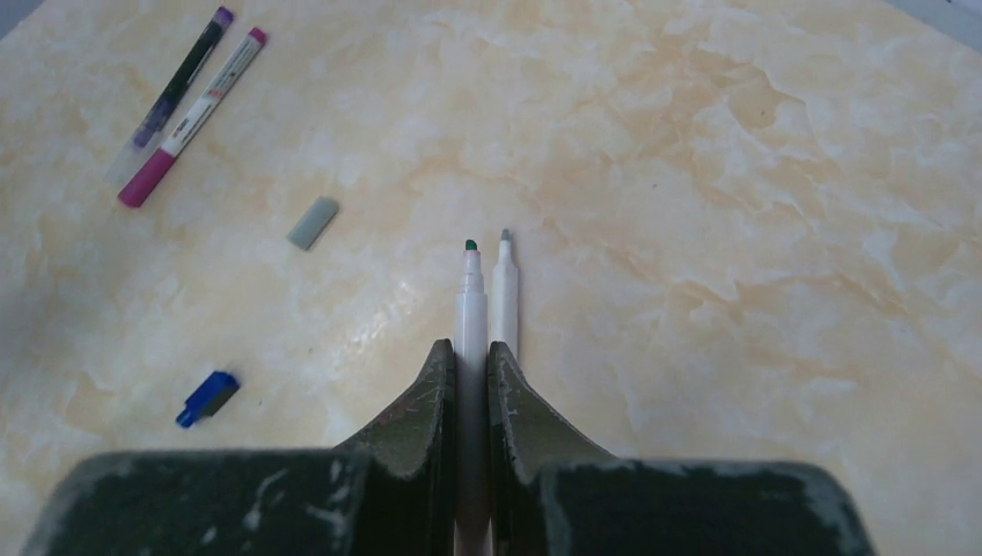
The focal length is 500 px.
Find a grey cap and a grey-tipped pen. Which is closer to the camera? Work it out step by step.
Grey cap: pixel (313, 221), depth ≈ 27.7 cm
Grey-tipped pen: pixel (504, 291), depth ≈ 24.3 cm
Compare the depths: 24.3 < 27.7
Closer to the camera: grey-tipped pen
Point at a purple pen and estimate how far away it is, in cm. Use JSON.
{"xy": [180, 82], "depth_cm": 33.1}
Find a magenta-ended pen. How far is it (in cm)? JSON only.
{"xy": [190, 117], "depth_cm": 31.7}
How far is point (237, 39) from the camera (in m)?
0.34
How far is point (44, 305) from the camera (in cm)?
31.5
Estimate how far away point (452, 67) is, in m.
0.29
